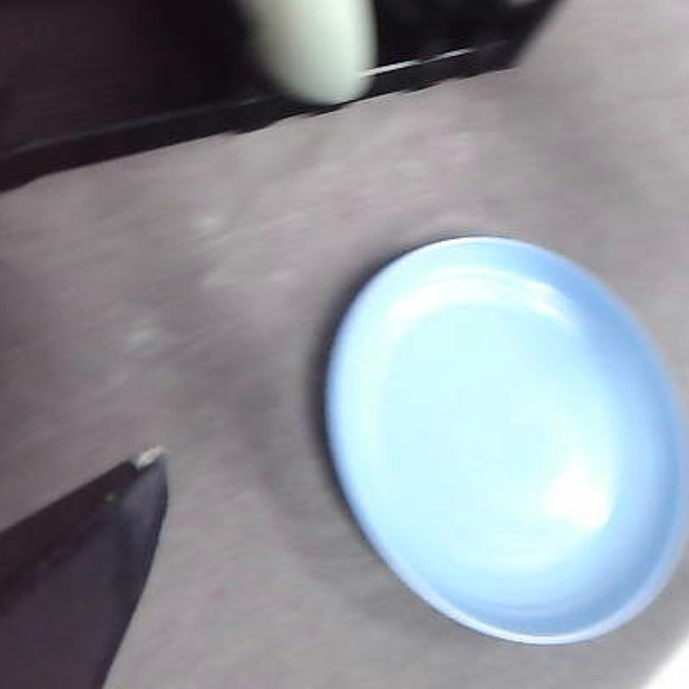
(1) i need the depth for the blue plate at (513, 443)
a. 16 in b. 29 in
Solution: a
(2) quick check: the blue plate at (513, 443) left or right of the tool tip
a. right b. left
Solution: a
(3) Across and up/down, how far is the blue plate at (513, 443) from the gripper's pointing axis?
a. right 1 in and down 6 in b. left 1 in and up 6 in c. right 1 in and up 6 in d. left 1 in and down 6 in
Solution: a
